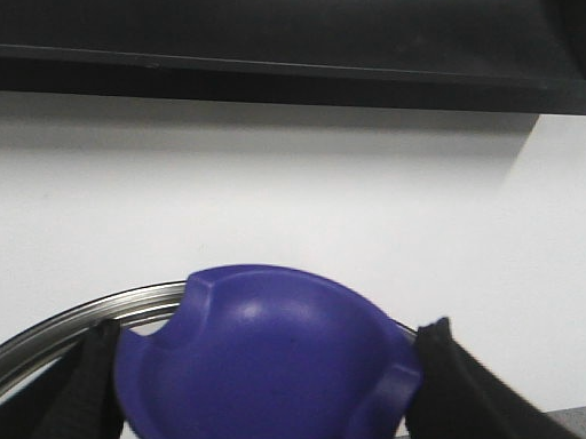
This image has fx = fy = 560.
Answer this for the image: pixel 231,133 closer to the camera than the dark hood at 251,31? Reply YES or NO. NO
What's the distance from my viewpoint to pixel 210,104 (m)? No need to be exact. 0.37
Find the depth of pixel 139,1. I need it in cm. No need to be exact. 30
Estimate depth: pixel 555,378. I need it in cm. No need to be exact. 55
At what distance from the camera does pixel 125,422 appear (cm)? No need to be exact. 11
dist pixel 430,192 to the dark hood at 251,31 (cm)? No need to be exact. 20
